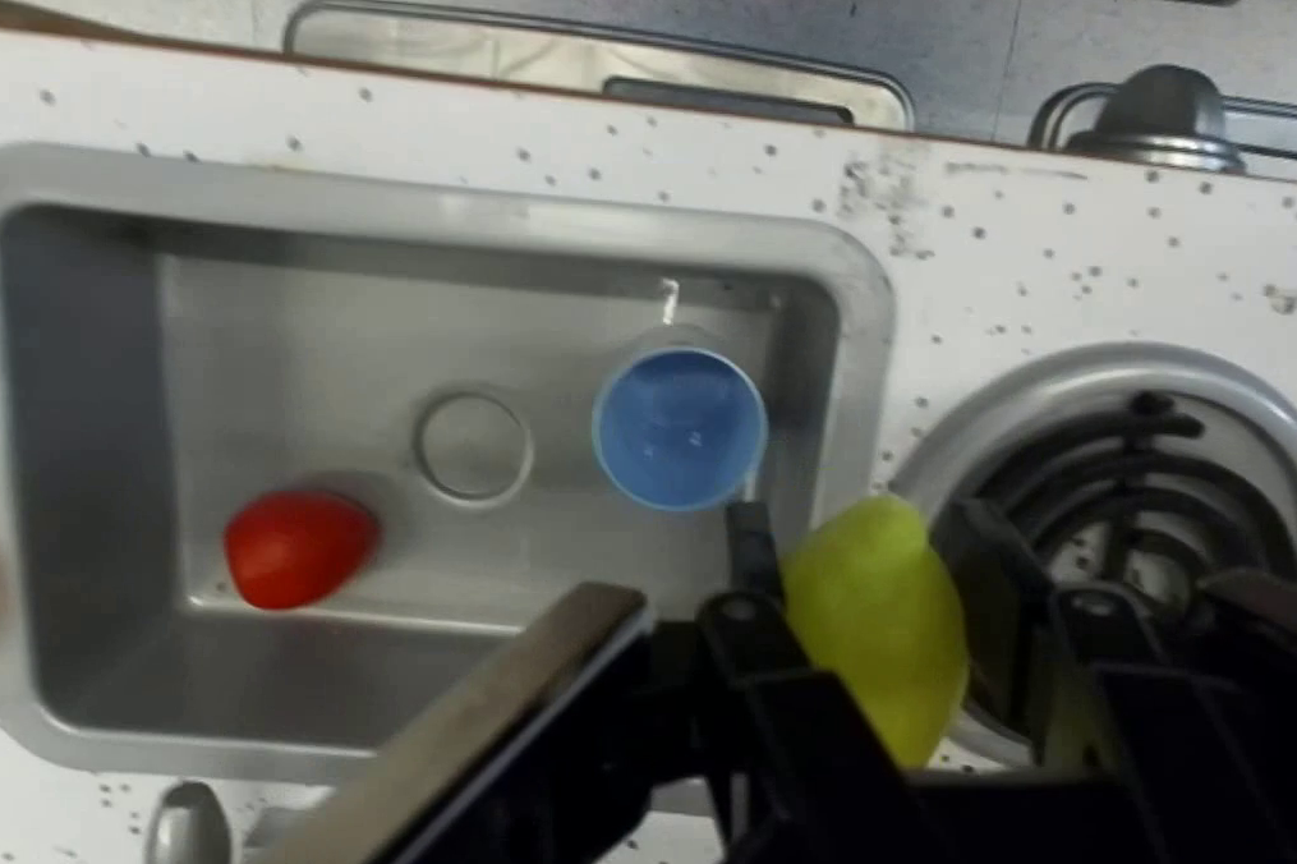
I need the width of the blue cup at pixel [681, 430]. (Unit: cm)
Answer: 5.0 centimeters
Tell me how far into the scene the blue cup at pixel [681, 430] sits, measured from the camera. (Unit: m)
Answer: 0.267 meters
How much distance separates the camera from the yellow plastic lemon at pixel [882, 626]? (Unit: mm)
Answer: 144 millimeters
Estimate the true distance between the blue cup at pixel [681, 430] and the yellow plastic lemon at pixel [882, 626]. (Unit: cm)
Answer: 13.2 centimeters
